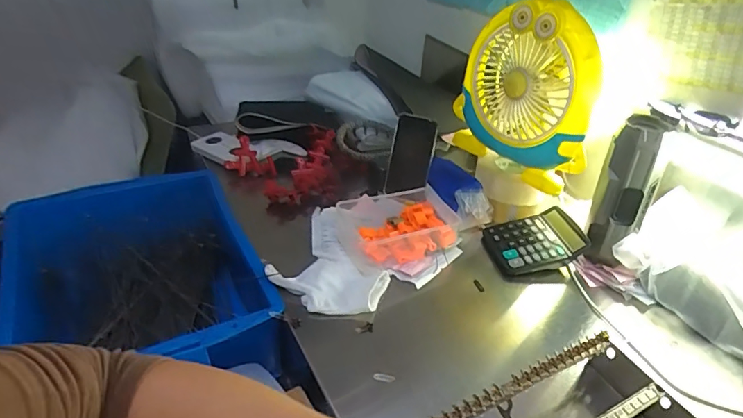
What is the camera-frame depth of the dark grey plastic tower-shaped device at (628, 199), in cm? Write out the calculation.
Edges: (652, 115), (600, 263)
True size across the line of sight ≈ 23.6 cm
Size in pixels = √((652 - 600)² + (263 - 115)²) = 157 px
Focal length ≈ 480 px
Depth = focal length × true size / size in pixels = 480 × 23.6 / 157 = 72.2 cm
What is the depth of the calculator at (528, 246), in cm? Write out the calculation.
Edges: (490, 257), (581, 230)
True size across the line of sight ≈ 15.6 cm
Size in pixels = √((581 - 490)² + (257 - 230)²) = 95 px
Depth = focal length × true size / size in pixels = 480 × 15.6 / 95 = 78.8 cm
